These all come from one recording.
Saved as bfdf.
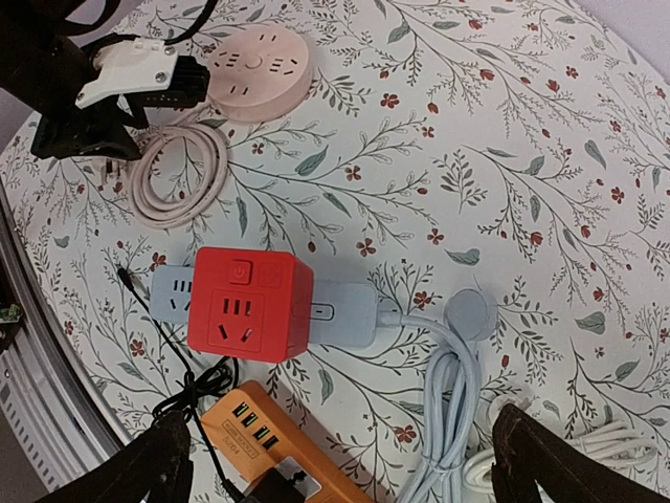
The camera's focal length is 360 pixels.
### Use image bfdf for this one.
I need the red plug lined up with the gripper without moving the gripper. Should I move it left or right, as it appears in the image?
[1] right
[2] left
[1] right

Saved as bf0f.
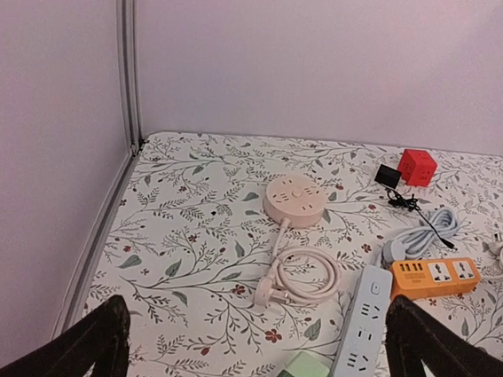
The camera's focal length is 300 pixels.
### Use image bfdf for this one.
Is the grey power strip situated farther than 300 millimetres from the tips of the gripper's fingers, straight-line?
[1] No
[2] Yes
[1] No

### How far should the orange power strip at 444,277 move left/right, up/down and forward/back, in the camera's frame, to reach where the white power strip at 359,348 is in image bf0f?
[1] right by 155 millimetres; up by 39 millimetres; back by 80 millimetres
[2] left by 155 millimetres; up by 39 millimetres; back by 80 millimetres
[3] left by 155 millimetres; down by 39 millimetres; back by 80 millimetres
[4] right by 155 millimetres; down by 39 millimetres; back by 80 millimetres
[3] left by 155 millimetres; down by 39 millimetres; back by 80 millimetres

